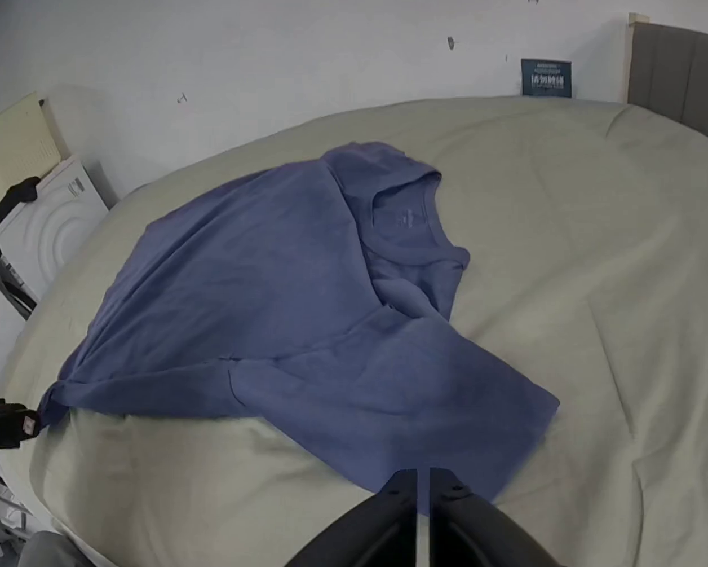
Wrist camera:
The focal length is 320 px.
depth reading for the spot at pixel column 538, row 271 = 255 mm.
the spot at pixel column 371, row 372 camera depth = 219 mm.
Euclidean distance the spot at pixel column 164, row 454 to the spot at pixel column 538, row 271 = 379 mm.
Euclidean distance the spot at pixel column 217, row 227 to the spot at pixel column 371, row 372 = 377 mm.
